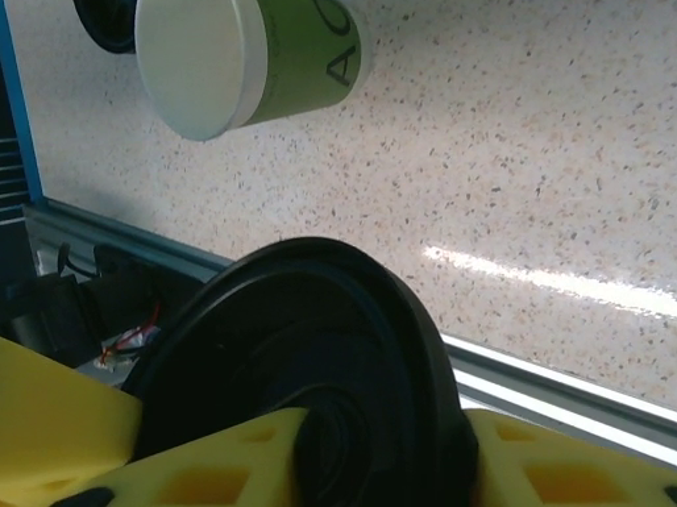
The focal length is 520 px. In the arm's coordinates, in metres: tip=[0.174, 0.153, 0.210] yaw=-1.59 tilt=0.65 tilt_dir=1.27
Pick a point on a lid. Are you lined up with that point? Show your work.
Lid: pixel (335, 315)
Going straight down, the gripper lands at: (401, 416)
Offset right in the image ≈ -0.026 m
Offset up in the image ≈ 0.009 m
Image right, in the arm's axes = (cos(yaw), sin(yaw)) = (cos(-1.59), sin(-1.59)) = (-0.019, -1.000)
Image up, in the arm's axes = (-sin(yaw), cos(yaw)) = (1.000, -0.019)
Move = offset right × image right + offset up × image up = -0.026 × (-0.019, -1.000) + 0.009 × (1.000, -0.019) = (0.009, 0.026) m
Goal = tip + move = (0.174, 0.153) + (0.009, 0.026) = (0.183, 0.179) m
Distance to move = √(0.009² + 0.026²) = 0.028 m
Lined up (within 0.02 m)? 0.028 ≥ 0.02, so no
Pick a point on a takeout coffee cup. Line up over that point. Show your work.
Takeout coffee cup: pixel (289, 52)
Going straight down, the gripper lands at: (401, 416)
Offset right in the image ≈ -0.142 m
Offset up in the image ≈ 0.077 m
Image right, in the arm's axes = (cos(yaw), sin(yaw)) = (cos(-1.59), sin(-1.59)) = (-0.019, -1.000)
Image up, in the arm's axes = (-sin(yaw), cos(yaw)) = (1.000, -0.019)
Move = offset right × image right + offset up × image up = -0.142 × (-0.019, -1.000) + 0.077 × (1.000, -0.019) = (0.080, 0.141) m
Goal = tip + move = (0.174, 0.153) + (0.080, 0.141) = (0.254, 0.294) m
Distance to move = √(0.080² + 0.141²) = 0.162 m
Lined up before moving (within 0.02 m)? 0.162 ≥ 0.02, so no
